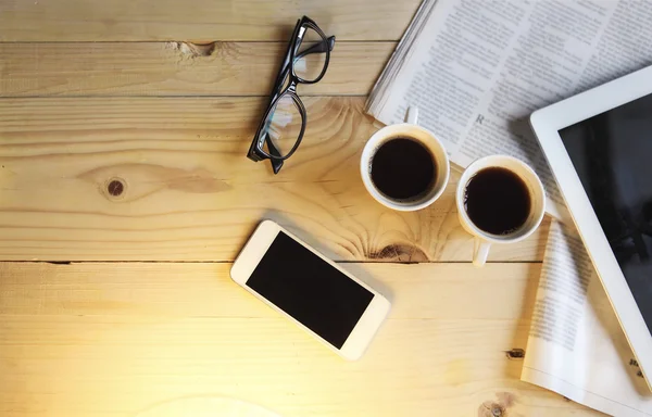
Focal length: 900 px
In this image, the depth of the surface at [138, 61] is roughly 73.8 centimeters.
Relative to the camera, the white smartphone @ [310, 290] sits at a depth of 71.4 centimeters.
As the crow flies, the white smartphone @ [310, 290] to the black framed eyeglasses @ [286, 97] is 15.7 centimeters.
